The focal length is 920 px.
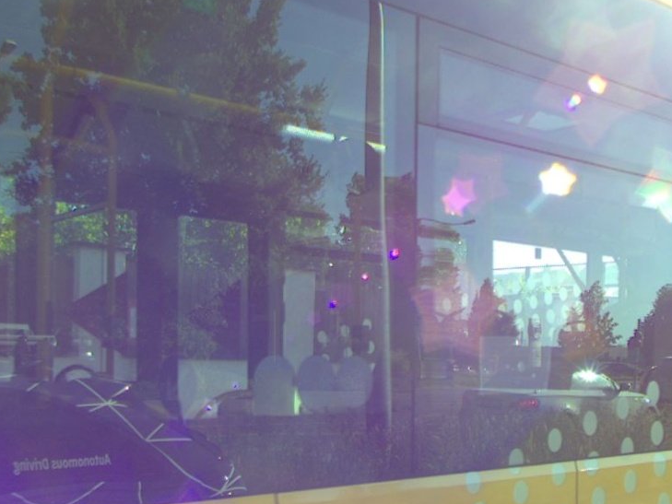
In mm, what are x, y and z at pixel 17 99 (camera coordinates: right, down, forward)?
(-1335, -606, 3804)

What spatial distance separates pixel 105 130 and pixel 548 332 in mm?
2247

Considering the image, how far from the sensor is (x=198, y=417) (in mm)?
4855

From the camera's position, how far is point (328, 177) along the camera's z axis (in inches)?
193

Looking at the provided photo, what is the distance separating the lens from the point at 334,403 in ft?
16.0

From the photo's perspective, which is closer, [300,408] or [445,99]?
[445,99]

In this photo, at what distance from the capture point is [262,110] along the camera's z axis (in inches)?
127

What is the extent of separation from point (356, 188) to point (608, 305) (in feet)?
5.00

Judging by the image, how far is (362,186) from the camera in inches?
208

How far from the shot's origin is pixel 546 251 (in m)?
7.22

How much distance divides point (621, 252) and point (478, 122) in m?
5.18

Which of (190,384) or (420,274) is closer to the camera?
(190,384)

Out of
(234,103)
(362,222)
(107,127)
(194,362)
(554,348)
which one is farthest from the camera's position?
(362,222)

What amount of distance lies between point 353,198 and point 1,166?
2.17 meters

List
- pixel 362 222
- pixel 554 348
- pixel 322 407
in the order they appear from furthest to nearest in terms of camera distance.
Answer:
pixel 322 407 > pixel 362 222 > pixel 554 348

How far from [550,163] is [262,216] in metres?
1.94

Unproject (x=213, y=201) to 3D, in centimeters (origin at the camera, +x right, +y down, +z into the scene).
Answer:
(-27, -10, 202)

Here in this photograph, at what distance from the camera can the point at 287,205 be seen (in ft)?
17.1

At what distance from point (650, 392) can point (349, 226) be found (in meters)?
1.91

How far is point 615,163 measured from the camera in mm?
3152

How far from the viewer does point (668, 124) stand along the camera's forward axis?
349 cm

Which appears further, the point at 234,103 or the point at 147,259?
the point at 147,259

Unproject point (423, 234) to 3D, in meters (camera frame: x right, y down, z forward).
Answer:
(0.23, -0.04, 2.45)
